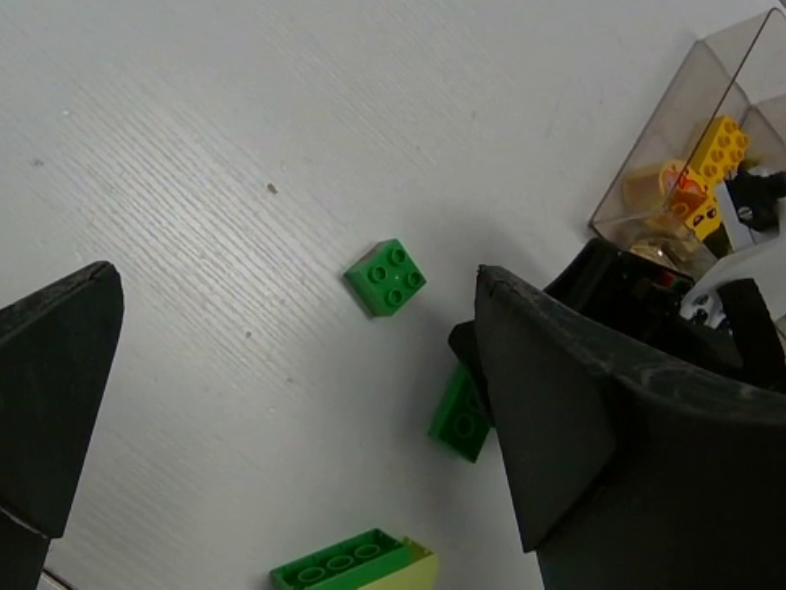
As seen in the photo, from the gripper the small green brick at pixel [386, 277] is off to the right.
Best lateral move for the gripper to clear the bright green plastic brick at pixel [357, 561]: left.
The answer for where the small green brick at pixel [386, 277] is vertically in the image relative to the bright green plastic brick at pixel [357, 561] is up.
